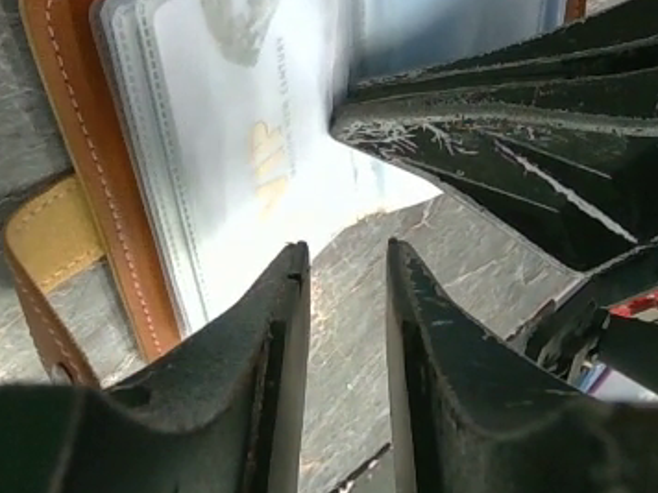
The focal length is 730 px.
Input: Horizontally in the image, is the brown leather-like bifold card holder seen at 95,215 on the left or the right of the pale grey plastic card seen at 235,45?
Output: left
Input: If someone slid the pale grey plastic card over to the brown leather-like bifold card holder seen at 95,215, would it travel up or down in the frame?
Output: down
